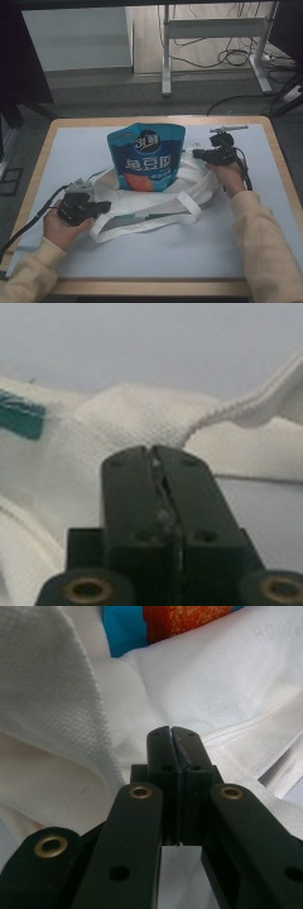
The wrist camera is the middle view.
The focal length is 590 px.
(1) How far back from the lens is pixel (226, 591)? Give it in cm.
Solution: 7.9 cm
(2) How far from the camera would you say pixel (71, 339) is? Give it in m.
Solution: 0.231 m
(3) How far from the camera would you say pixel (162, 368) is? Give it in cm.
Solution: 21.3 cm
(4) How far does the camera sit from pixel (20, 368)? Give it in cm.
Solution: 22.9 cm
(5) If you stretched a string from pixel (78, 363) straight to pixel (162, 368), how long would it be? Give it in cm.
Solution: 3.3 cm
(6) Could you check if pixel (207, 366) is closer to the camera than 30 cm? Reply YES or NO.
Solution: YES
